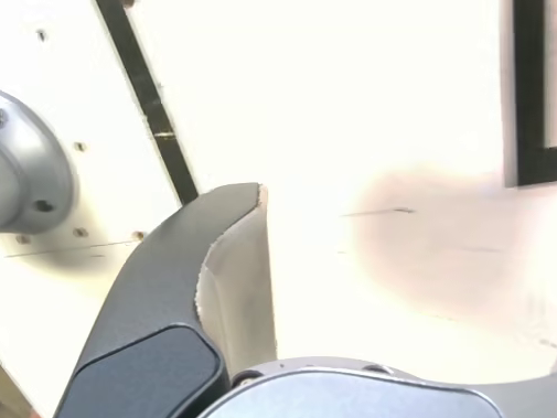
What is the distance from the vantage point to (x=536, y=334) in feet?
0.853

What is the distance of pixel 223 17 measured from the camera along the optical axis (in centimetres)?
21.7

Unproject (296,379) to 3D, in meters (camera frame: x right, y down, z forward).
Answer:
(0.002, 0.024, 0.060)

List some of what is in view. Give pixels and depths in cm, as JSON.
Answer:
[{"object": "strip", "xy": [148, 95], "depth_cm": 24.6}]

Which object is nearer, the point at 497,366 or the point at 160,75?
the point at 160,75

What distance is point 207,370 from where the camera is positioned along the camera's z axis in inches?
2.54

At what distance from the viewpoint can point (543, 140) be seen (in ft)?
0.686

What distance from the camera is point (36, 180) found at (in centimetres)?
27.4

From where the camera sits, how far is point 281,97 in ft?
0.750

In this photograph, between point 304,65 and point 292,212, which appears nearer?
point 304,65

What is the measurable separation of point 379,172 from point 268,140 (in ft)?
0.208

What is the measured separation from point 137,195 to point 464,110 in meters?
0.200

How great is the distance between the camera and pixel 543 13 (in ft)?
0.610

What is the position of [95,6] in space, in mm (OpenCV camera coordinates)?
(-97, -108, 229)

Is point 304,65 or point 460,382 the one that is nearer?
point 304,65

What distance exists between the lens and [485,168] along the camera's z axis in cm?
22.1

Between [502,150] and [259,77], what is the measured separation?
126 millimetres

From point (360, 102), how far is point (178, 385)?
185 millimetres
